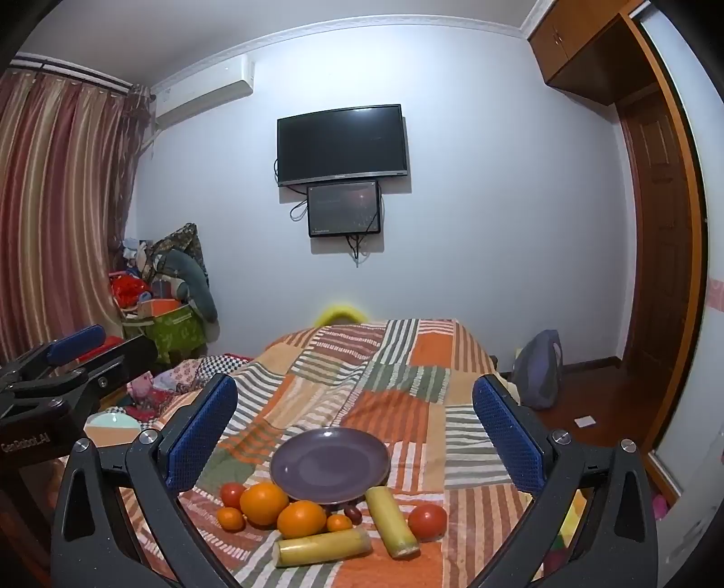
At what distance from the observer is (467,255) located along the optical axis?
145.3cm

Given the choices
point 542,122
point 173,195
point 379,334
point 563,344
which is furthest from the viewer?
point 173,195

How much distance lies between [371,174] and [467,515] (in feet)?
4.767

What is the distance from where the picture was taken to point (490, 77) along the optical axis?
3.847ft

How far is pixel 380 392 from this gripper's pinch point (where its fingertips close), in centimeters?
51.1

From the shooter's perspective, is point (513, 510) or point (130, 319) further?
point (130, 319)

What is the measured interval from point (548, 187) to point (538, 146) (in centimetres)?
26.1

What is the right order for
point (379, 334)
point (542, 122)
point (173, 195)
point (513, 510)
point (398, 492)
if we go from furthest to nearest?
point (173, 195) > point (542, 122) > point (379, 334) > point (398, 492) > point (513, 510)

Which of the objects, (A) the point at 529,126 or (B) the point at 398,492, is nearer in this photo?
(B) the point at 398,492

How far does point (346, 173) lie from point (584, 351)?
1.971m

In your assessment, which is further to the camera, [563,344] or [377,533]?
[563,344]

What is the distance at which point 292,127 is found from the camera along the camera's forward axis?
53.36 inches

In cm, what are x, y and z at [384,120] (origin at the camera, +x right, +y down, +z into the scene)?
(16.5, -97.8, 128.9)

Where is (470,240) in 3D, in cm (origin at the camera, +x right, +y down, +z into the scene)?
(64.4, -33.0, 143.2)

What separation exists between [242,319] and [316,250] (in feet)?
2.209

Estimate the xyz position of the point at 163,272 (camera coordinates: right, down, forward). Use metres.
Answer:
(-1.229, -0.175, 1.500)

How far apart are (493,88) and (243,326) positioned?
2.229m

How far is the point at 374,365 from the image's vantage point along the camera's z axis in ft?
2.367

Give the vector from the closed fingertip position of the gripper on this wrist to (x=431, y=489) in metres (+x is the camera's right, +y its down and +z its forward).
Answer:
(0.112, 0.242, 0.201)

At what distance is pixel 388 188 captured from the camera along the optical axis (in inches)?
56.52

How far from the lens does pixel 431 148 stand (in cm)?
135.0

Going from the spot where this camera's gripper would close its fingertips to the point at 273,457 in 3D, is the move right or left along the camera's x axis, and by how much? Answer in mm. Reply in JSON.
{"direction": "left", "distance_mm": 135}

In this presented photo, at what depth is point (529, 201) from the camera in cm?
132.7

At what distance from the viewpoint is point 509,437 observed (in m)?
0.080

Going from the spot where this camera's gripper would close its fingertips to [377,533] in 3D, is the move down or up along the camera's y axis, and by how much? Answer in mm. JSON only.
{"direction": "down", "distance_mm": 253}

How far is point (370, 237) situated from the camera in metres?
1.507

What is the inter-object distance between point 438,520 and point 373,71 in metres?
1.944
